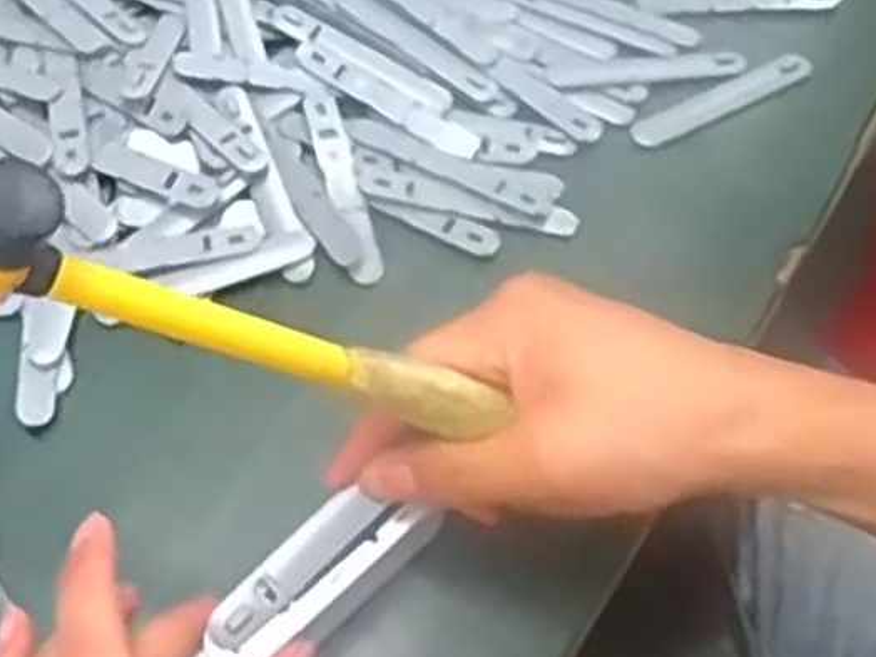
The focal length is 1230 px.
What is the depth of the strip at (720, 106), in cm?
55.9
